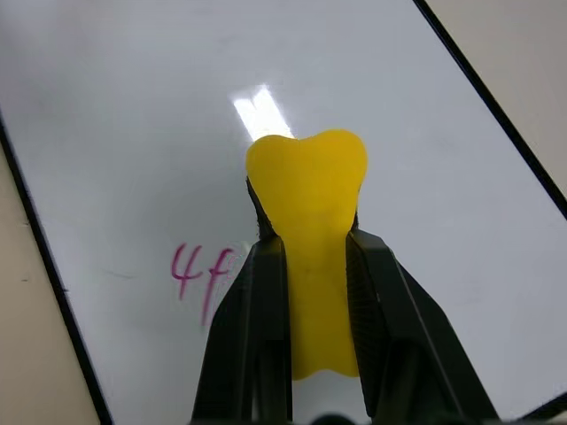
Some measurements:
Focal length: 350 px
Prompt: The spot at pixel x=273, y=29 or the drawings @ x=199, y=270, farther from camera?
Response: the spot at pixel x=273, y=29

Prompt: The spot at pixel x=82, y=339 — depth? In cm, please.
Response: 14.8 centimetres

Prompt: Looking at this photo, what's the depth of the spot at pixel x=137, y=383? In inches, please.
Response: 5.7 inches

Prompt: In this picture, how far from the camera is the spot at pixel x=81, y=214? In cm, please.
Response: 15.8 centimetres

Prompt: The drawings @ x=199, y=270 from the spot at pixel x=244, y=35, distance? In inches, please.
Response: 4.7 inches

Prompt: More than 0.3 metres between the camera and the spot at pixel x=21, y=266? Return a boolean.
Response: false

